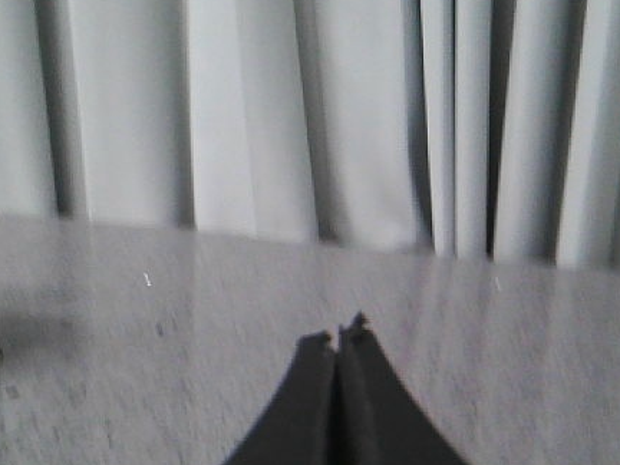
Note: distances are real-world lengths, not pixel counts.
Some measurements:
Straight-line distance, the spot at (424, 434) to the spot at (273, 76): 60.4 centimetres.
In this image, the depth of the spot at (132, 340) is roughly 49.6 centimetres.
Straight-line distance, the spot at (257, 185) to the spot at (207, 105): 9.3 centimetres.
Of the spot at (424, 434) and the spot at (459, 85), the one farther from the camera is the spot at (459, 85).
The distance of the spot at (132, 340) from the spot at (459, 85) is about 35.2 centimetres.
